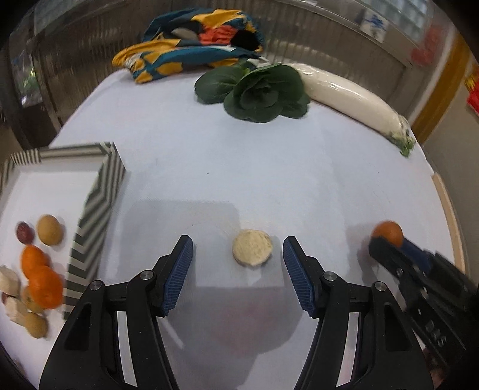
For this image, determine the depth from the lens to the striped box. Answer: About 10.8 centimetres.
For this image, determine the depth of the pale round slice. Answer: About 11.5 centimetres.
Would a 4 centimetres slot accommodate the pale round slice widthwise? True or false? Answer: True.
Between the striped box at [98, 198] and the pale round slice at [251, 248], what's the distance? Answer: About 11.6 centimetres.
